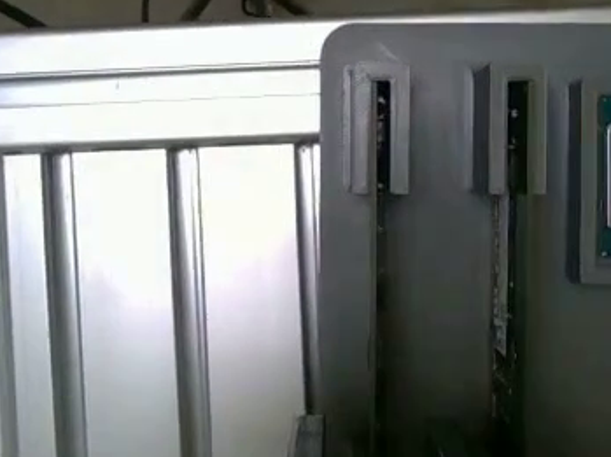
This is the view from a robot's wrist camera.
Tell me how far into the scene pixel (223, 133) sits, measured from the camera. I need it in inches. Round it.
Depth: 8 inches.
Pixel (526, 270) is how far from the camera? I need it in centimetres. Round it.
The depth is 20 centimetres.
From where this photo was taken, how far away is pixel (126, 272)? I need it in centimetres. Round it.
22 centimetres, roughly.
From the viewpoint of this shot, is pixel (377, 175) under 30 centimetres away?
Yes.
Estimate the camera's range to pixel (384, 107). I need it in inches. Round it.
7 inches from the camera.
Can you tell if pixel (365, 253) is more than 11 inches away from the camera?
No.
